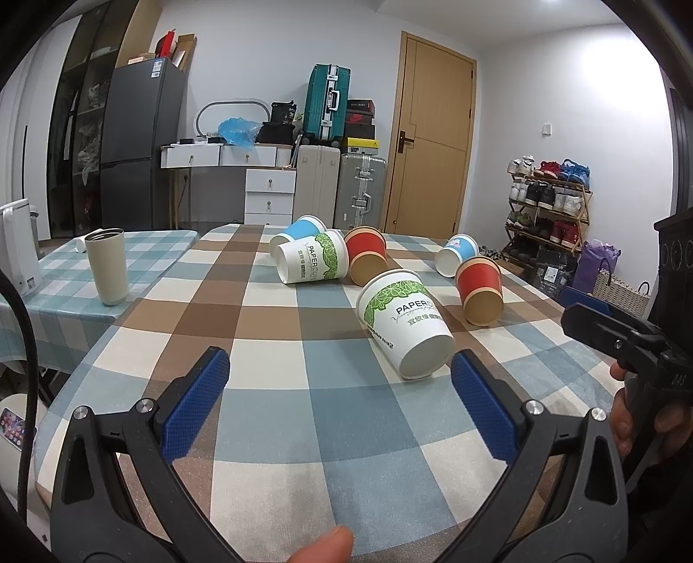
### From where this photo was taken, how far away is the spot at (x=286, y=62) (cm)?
around 203.3 cm

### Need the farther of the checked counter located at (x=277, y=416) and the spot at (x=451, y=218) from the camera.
the spot at (x=451, y=218)

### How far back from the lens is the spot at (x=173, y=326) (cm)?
around 26.2 cm

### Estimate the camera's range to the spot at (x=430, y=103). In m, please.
around 2.641 m

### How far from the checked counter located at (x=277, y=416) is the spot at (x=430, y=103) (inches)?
around 138.2 in

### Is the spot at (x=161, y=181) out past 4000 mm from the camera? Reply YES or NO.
NO

